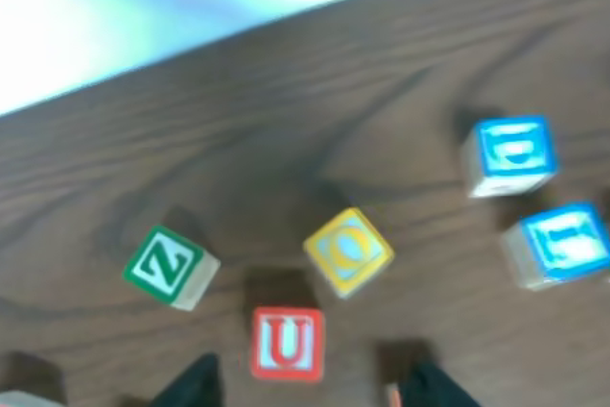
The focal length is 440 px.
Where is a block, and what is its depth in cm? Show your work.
Location: (349, 250)
Endpoints: (327, 223), (369, 279)
Size in the image = √((369 - 327)² + (279 - 223)²) = 70 px
Actual size ≈ 3.2 cm
Depth = focal length × actual size / size in the image = 440 × 3.2 / 70 = 20.1 cm
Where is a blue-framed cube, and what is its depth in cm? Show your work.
Location: (563, 250)
Endpoints: (549, 211), (571, 280)
Size in the image = √((571 - 549)² + (280 - 211)²) = 72 px
Actual size ≈ 3.2 cm
Depth = focal length × actual size / size in the image = 440 × 3.2 / 72 = 19.6 cm
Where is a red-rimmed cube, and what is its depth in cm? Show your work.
Location: (288, 326)
Endpoints: (286, 380), (290, 309)
Size in the image = √((290 - 286)² + (380 - 309)²) = 71 px
Actual size ≈ 3.0 cm
Depth = focal length × actual size / size in the image = 440 × 3.0 / 71 = 18.6 cm
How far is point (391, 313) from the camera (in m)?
0.222
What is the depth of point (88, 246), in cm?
23.9
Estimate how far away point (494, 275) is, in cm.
22.4
